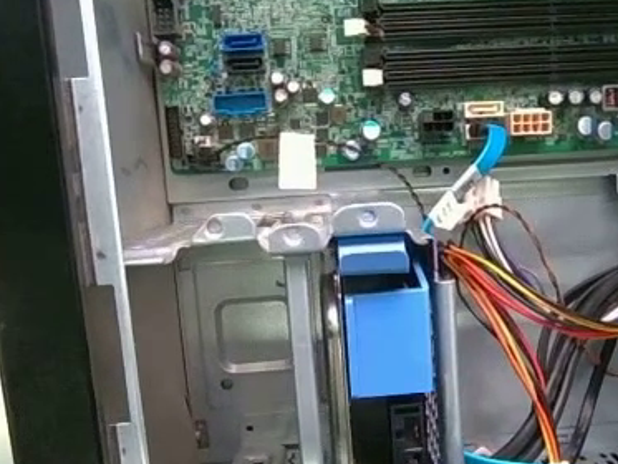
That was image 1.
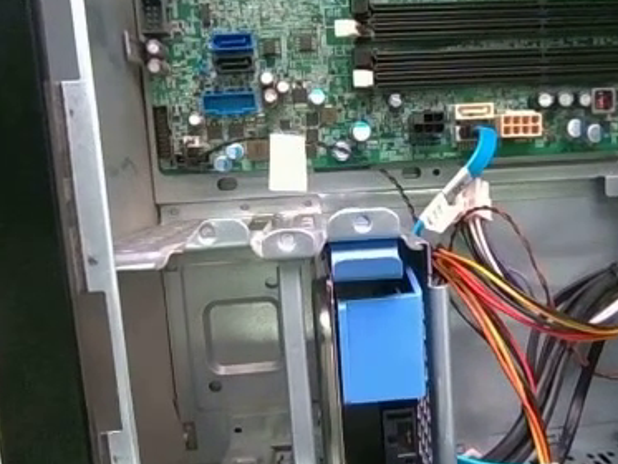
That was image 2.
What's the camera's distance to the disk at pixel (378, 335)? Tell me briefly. About 16.2 cm from the camera.
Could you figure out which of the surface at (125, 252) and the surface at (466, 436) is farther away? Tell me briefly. The surface at (466, 436) lies farther out.
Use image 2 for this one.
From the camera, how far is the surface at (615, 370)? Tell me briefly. Somewhere near 32.5 cm.
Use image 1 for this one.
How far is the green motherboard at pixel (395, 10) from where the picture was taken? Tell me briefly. Somewhere near 29.0 cm.
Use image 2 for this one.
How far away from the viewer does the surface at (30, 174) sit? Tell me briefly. The surface at (30, 174) sits about 14.2 cm away.
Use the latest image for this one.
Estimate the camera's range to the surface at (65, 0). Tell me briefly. Roughly 14.4 cm from the viewpoint.
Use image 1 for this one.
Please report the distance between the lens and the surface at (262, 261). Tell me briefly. Roughly 32.1 cm.
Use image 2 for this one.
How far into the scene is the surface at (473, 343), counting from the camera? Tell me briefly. The depth is 32.2 cm.
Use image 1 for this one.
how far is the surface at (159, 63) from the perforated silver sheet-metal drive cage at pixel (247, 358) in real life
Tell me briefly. ~14.2 cm
